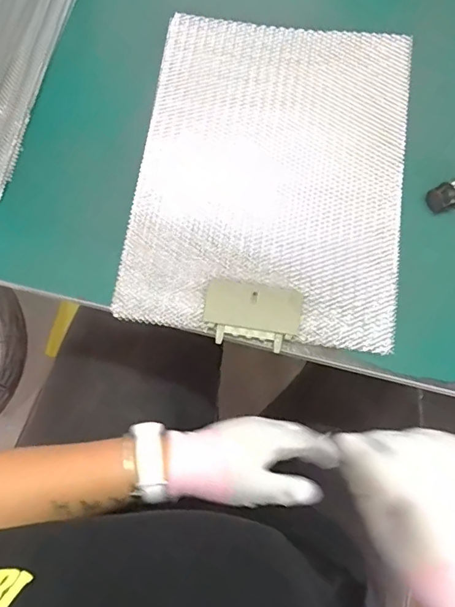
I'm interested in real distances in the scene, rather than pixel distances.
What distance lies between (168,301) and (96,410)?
190 mm

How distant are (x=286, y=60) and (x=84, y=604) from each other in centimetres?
49.5

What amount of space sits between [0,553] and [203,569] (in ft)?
0.372

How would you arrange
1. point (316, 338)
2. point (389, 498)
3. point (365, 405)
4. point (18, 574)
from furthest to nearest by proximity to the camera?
point (365, 405) > point (316, 338) > point (389, 498) > point (18, 574)

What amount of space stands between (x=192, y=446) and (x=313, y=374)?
0.344 m

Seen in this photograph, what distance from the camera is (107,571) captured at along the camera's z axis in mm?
266

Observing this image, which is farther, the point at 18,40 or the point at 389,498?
the point at 18,40

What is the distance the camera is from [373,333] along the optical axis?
1.407 feet

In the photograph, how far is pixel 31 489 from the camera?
1.248ft

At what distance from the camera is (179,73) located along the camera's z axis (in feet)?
1.619

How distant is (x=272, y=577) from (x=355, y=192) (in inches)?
13.13

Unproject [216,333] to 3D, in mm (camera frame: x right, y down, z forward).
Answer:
(-10, 27, 431)

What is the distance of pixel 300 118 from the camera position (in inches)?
18.99

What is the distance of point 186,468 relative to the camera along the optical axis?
1.302 ft

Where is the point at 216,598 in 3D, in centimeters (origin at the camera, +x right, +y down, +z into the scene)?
(-0.6, 16.4, 26.8)

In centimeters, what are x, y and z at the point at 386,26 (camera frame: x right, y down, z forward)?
(17.0, -29.6, 51.5)

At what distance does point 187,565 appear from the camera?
283mm

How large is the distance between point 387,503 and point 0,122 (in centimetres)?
45.9

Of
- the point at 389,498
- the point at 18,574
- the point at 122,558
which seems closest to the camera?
the point at 18,574

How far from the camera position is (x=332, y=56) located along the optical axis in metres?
0.497

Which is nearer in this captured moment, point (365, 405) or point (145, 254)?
point (145, 254)

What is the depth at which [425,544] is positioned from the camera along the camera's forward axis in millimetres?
309

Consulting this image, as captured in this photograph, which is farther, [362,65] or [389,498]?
[362,65]
